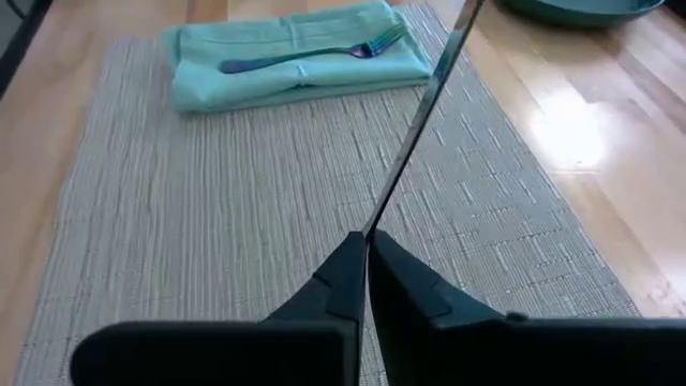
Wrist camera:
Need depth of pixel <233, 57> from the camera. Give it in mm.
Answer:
That's 329 mm.
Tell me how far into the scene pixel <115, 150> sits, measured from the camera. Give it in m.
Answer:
Maybe 0.276 m.
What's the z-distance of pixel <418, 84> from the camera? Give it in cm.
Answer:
Approximately 32.5 cm.
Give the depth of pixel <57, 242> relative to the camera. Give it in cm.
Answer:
I'd estimate 23.0 cm.
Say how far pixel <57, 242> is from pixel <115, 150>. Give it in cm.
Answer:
About 8.2 cm.
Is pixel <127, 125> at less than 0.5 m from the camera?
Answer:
yes
